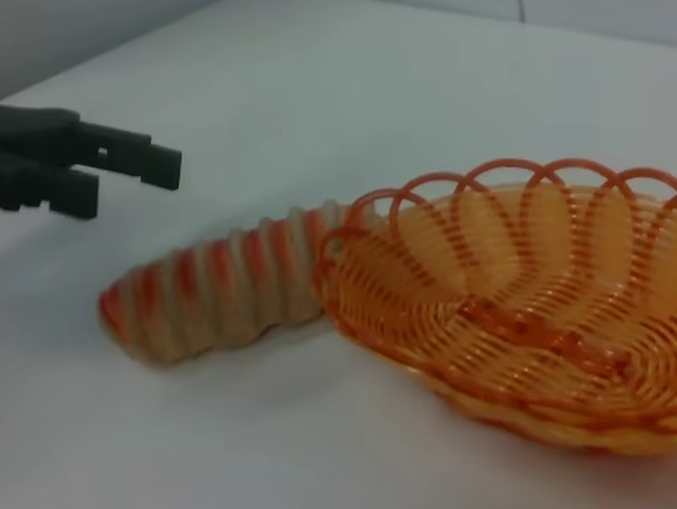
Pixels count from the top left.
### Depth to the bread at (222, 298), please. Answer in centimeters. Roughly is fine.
42

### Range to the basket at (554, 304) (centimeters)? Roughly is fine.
37

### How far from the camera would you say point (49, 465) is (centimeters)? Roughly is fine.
39

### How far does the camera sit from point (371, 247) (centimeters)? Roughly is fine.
40

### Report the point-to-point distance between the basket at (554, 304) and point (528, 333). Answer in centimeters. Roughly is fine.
2

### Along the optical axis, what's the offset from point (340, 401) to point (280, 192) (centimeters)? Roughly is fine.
17

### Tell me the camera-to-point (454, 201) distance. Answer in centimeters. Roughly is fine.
41

